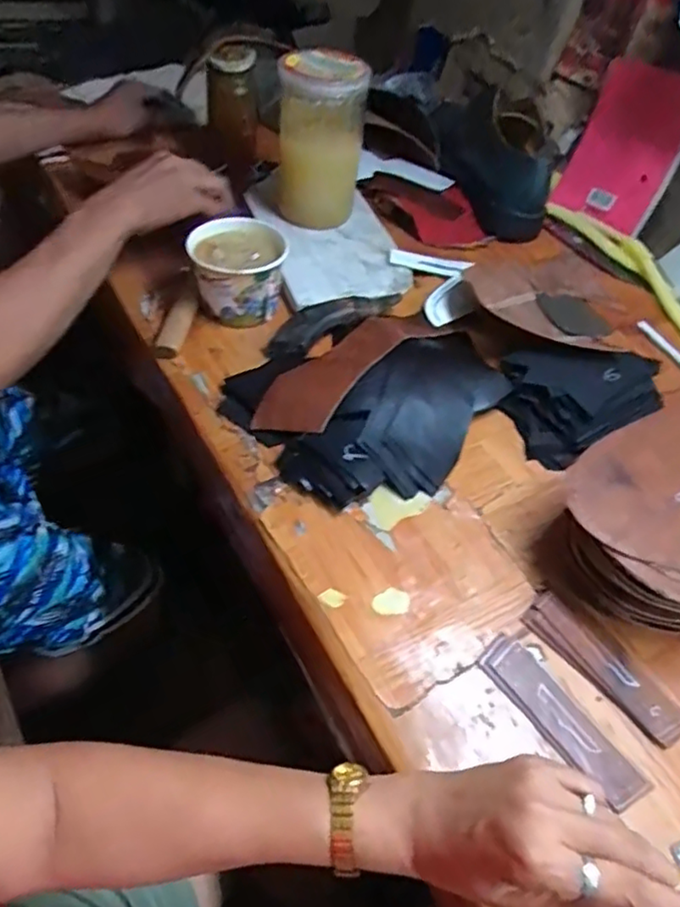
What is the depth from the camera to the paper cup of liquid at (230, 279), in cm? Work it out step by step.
Edges: (236, 216), (236, 328)
True size across the line of sight ≈ 11.4 cm
Apparent size = 328 − 216 = 112 px
Focal length ≈ 630 px
Depth = focal length × true size ÷ apparent size = 630 × 11.4 ÷ 112 = 64.1 cm
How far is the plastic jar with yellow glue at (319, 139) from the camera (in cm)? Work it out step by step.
Edges: (321, 48), (321, 230)
True size across the line of sight ≈ 21.1 cm
Apparent size = 230 − 48 = 182 px
Depth = focal length × true size ÷ apparent size = 630 × 21.1 ÷ 182 = 73.0 cm
